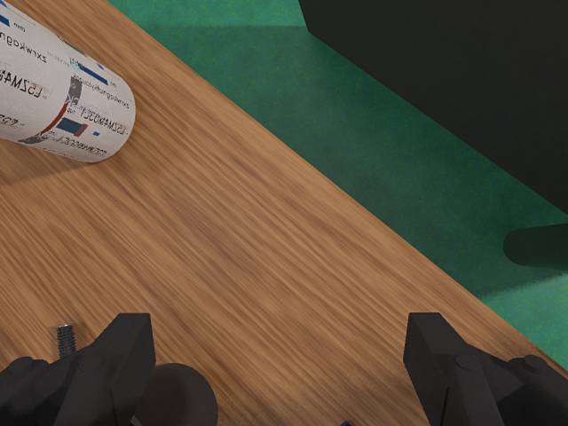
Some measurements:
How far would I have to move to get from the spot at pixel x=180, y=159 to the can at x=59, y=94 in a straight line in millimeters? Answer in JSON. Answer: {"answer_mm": 81}
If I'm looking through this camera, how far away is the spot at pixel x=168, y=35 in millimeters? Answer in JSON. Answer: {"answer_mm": 1257}
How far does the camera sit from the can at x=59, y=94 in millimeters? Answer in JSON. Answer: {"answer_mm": 211}
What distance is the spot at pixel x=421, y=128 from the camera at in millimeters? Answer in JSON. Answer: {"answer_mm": 1062}
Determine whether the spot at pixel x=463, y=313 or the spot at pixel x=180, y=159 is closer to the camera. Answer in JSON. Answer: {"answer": "spot at pixel x=463, y=313"}
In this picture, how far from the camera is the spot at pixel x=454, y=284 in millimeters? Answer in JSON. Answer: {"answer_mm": 226}
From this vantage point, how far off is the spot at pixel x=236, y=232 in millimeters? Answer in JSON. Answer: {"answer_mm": 257}
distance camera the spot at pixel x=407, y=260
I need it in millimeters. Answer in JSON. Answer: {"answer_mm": 232}
